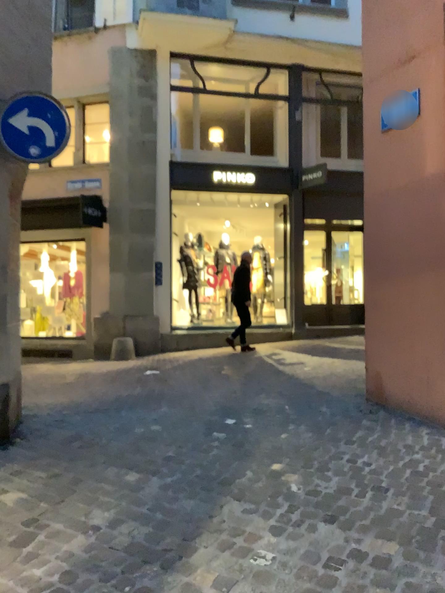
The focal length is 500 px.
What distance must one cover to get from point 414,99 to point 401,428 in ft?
8.35

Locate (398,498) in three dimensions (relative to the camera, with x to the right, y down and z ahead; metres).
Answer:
(0.93, 1.09, 2.61)

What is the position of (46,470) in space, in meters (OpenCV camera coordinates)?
(-1.14, 1.17, 3.21)

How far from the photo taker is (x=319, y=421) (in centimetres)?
400

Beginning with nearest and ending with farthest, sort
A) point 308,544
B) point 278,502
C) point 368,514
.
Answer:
point 308,544
point 368,514
point 278,502

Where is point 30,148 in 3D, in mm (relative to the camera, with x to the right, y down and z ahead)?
(-1469, -1089, 3805)

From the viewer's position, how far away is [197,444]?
11.6ft

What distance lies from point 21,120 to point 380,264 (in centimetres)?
313

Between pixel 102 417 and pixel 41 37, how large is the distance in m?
3.33

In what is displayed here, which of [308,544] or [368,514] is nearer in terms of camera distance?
[308,544]

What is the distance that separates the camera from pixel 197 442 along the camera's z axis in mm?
3576

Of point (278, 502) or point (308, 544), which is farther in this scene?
point (278, 502)

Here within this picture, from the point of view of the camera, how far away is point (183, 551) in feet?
7.38

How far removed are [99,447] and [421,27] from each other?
13.1ft

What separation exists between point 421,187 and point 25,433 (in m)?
3.59

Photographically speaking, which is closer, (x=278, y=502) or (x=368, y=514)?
(x=368, y=514)

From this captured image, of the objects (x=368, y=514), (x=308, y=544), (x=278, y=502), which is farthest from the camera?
(x=278, y=502)

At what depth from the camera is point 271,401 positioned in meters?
4.69

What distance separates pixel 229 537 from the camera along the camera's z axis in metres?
2.34

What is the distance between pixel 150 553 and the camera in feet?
7.40

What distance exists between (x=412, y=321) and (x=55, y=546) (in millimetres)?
2928

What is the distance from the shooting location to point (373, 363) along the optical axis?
4.40 m

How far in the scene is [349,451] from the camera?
3279mm
